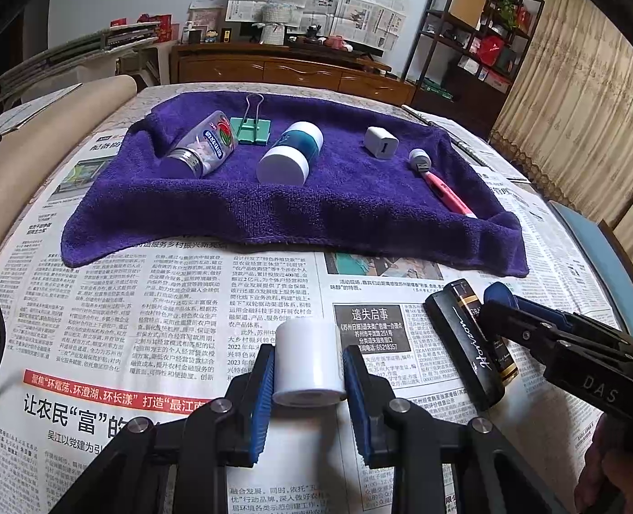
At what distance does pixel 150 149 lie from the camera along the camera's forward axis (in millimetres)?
188

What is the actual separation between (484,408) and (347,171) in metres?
0.214

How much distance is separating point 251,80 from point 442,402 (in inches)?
82.22

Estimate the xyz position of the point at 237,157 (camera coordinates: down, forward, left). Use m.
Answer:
(-0.088, 0.228, 0.069)

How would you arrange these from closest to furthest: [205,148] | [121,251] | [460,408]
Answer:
[460,408], [121,251], [205,148]

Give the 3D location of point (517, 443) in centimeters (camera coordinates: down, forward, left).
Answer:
(10.9, 10.7, -12.5)

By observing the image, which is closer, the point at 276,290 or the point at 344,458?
the point at 344,458

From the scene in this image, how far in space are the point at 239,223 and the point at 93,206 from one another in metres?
0.098

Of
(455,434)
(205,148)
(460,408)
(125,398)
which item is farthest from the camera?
(205,148)

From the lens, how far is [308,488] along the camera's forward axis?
0.085 m

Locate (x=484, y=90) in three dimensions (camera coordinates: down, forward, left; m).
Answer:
(-1.582, 1.880, -1.547)

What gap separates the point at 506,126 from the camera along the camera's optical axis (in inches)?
79.93

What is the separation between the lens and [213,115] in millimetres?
202

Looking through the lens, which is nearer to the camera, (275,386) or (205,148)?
(275,386)

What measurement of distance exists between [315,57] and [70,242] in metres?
2.062

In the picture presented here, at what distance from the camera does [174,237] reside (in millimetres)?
160

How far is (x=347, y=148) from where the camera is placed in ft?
0.923

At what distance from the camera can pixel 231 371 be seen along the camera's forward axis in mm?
114

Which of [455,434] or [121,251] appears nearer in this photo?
[455,434]

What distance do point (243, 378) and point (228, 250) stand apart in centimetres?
9.1

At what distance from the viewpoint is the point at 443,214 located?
6.85 inches

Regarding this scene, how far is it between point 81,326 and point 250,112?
0.891 ft

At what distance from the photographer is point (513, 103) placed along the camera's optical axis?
1.858 metres
